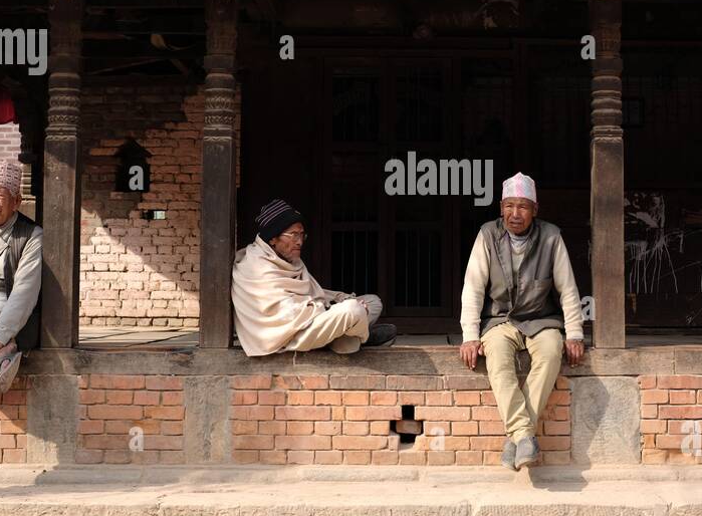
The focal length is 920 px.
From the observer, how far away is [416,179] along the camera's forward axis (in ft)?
30.2

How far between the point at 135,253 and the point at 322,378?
5690 millimetres

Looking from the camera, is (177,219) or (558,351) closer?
(558,351)

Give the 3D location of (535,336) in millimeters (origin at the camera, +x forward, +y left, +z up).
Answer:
(5756, -1169, -499)

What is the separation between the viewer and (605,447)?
231 inches

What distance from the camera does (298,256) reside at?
6.32 metres

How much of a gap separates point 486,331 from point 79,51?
11.0 ft

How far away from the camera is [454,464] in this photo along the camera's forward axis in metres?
5.97

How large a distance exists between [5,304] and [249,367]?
1578 millimetres

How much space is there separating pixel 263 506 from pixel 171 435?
1.04m

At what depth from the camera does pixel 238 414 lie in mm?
6113

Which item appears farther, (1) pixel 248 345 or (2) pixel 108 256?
(2) pixel 108 256

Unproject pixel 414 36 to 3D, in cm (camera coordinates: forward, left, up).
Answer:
(909, -63, 221)

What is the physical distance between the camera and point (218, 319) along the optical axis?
20.5 feet

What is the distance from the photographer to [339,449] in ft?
19.8

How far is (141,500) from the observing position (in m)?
5.53

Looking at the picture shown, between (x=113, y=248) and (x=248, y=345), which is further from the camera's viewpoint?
(x=113, y=248)

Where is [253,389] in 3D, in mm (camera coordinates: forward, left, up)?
(6110, 624, -850)

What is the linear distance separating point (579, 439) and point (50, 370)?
346cm

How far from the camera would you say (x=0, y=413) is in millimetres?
6228

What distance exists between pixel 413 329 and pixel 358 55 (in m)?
2.82
